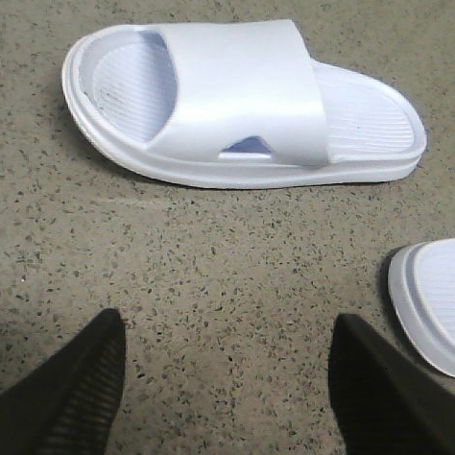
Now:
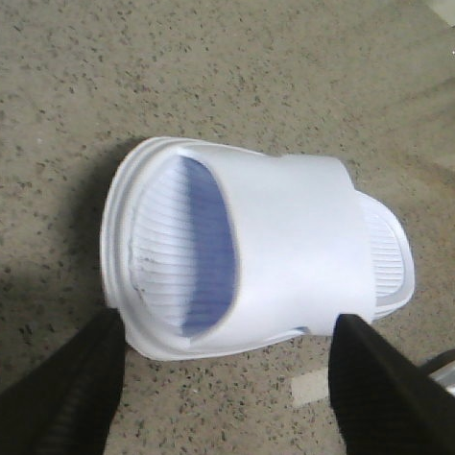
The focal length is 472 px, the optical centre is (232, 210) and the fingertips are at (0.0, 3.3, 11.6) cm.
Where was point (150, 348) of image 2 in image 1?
[115, 151]
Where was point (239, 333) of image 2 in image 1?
[188, 135]
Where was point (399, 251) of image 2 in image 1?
[407, 121]
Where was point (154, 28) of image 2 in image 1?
out of view
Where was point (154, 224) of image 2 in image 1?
[117, 76]
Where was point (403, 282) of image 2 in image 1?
[413, 143]
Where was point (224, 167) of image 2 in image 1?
[169, 29]
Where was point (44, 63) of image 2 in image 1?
out of view
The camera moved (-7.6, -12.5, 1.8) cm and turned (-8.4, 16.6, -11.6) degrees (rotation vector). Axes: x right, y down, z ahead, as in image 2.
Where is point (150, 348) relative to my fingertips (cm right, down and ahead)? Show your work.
Same point in image 1: (115, 151)
Lens distortion: small
With the camera's turn undone = (115, 151) rotated by (8.4, -16.6, 11.6) degrees = (-28, 25)
Disparity in y = 25 − 348 = -323 px
Pixels from centre = 25 − 210 = -185 px
Depth = (focal length × move down − pixels from centre × move ahead) ÷ disparity = (472 × (-12.5) − (-185) × 1.8) ÷ (-323) = (-5900 − (-333)) ÷ (-323) = -5567 ÷ (-323) = 17.2 cm
Right of the camera = (x − centre x) × depth ÷ focal length = (150 − 232) × 17.2 ÷ 472 = -3.0 cm
Down from the camera = (y − centre y) × depth ÷ focal length = (348 − 210) × 17.2 ÷ 472 = 5.0 cm
From the fingertips = (right, down, depth) − fingertips = (-3.0, 5.0, 17.2) − (0.0, 3.3, 11.6) = (-3.0, 1.7, 5.6) cm
Would the fingertips close on that exact spot? no
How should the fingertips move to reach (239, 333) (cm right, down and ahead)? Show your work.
Same point in image 1: (188, 135)
Lens distortion: small
With the camera's turn undone = (188, 135) rotated by (8.4, -16.6, 11.6) degrees = (64, 31)
Disparity in y = 31 − 333 = -302 px
Pixels from centre = 31 − 210 = -179 px
Depth = (focal length × move down − pixels from centre × move ahead) ÷ disparity = (472 × (-12.5) − (-179) × 1.8) ÷ (-302) = (-5900 − (-322.2)) ÷ (-302) = -5577.8 ÷ (-302) = 18.5 cm
Right of the camera = (x − centre x) × depth ÷ focal length = (239 − 232) × 18.5 ÷ 472 = 0.3 cm
Down from the camera = (y − centre y) × depth ÷ focal length = (333 − 210) × 18.5 ÷ 472 = 4.8 cm
From the fingertips = (right, down, depth) − fingertips = (0.3, 4.8, 18.5) − (0.0, 3.3, 11.6) = (0.3, 1.5, 6.9) cm
Would the fingertips close on that exact spot? no
